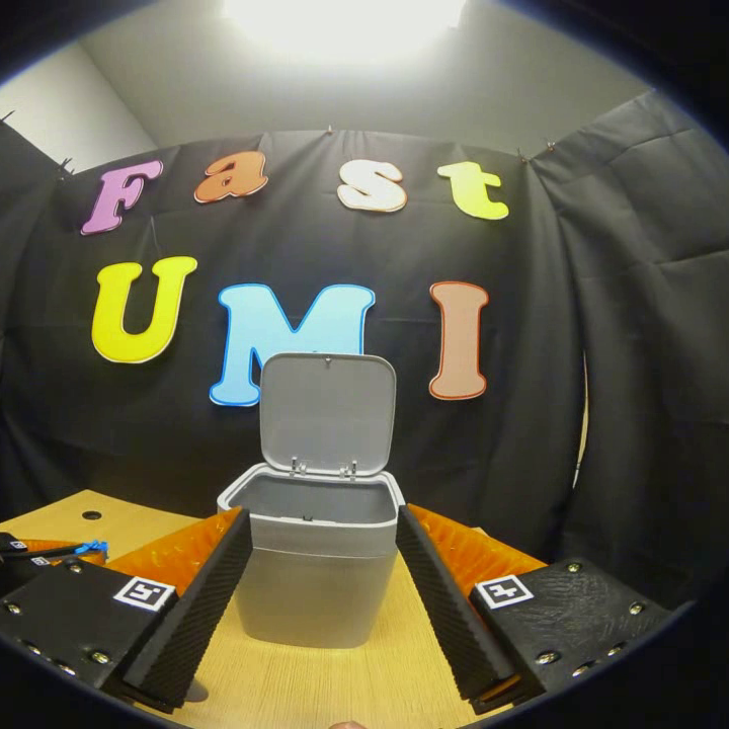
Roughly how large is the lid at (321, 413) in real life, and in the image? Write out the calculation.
True size ≈ 19.3 cm
Opposite edges: (259, 410), (393, 417)
Size in the image = √((393 − 259)² + (417 − 410)²) = 134 px
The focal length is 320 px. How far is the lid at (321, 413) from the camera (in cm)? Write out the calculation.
Depth = focal length × true size ÷ size in the image = 320 × 19.3 ÷ 134 = 46.1 cm
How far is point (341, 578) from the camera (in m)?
0.270
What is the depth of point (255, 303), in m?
0.683
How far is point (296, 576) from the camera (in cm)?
27.1
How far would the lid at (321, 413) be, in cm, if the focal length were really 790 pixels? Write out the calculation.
Depth = focal length × true size ÷ size in the image = 790 × 19.3 ÷ 134 = 113.8 cm
